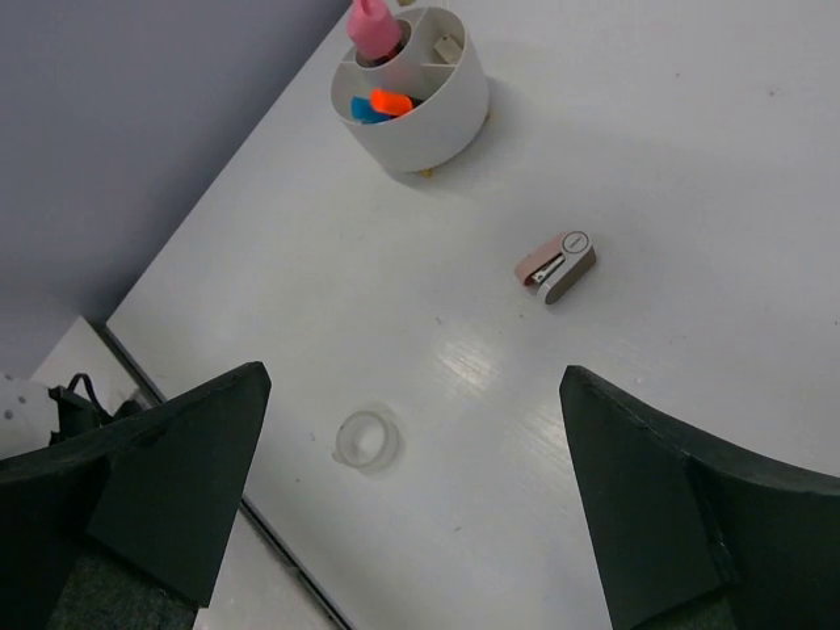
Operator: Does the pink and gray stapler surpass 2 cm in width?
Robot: Yes.
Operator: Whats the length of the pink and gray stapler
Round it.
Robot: About 6 cm.
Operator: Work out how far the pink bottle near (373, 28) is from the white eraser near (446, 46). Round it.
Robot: About 11 cm.
